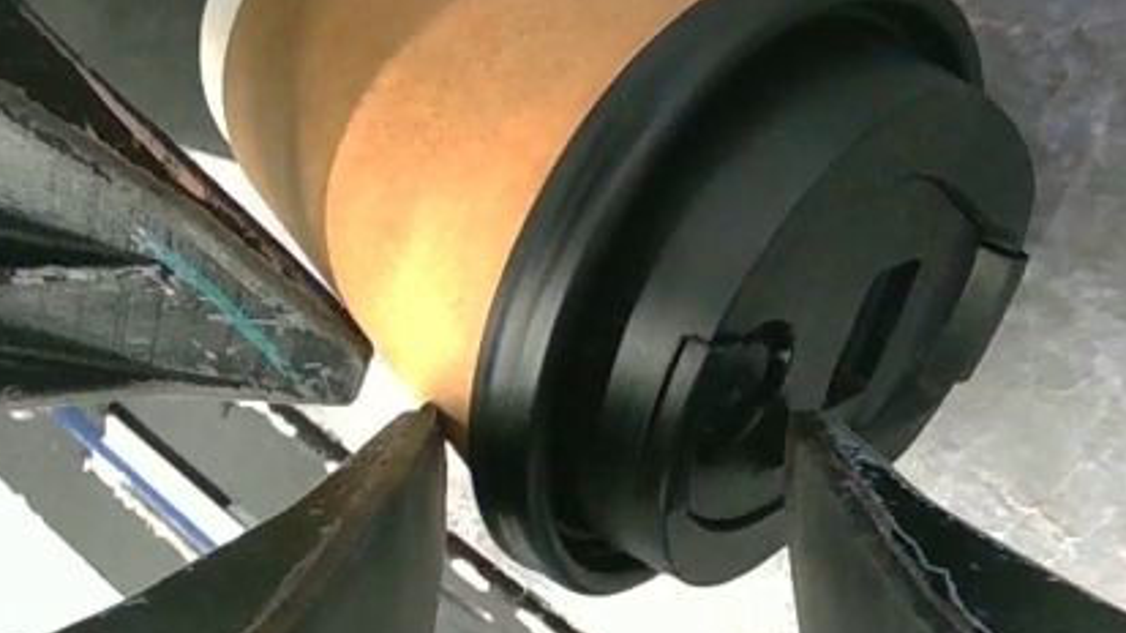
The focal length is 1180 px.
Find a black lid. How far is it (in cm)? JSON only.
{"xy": [764, 263], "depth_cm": 11.8}
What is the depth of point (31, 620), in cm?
43.5
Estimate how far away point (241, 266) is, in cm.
15.3
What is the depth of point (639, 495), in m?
0.12
